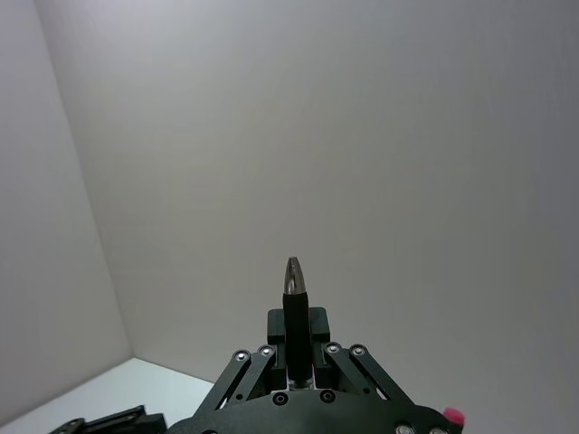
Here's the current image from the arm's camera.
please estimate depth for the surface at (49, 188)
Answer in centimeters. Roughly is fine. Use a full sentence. The surface at (49, 188) has a depth from the camera of 70 cm.
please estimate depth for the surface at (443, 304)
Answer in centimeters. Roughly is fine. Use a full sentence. The surface at (443, 304) has a depth from the camera of 36 cm.
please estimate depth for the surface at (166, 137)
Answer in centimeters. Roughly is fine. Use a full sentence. The surface at (166, 137) has a depth from the camera of 57 cm.
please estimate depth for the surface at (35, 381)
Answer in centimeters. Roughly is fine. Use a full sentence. The surface at (35, 381) has a depth from the camera of 68 cm.
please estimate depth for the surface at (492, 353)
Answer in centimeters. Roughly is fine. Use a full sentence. The surface at (492, 353) has a depth from the camera of 34 cm.
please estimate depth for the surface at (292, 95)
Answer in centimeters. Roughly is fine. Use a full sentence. The surface at (292, 95) has a depth from the camera of 41 cm.
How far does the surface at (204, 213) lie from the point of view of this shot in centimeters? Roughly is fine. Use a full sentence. By my estimate, the surface at (204, 213) is 56 cm from the camera.
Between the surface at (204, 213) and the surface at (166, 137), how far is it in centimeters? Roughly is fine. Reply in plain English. Straight-line distance, the surface at (166, 137) to the surface at (204, 213): 14 cm.
